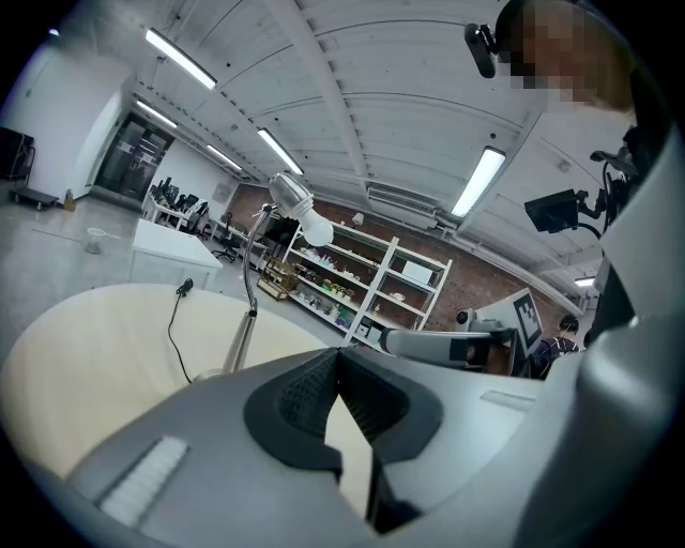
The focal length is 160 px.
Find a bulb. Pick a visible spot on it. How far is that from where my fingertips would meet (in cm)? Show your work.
Where the fingertips would meet: at (348, 344), depth ~ 11.0 cm
Bulb: at (317, 229), depth ~ 24.9 cm
Ahead = object depth - fingertip depth = 24.9 - 11.0 = 13.9 cm
Right of the fingertips ~ -4.0 cm
Down from the fingertips ~ -11.8 cm
Distance = sqrt(ahead**2 + right**2 + down**2) = sqrt(13.9**2 + (-4.0)**2 + (-11.8)**2) = 18.7 cm
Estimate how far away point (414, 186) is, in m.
2.497
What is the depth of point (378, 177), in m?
2.749
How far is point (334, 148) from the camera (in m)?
2.447
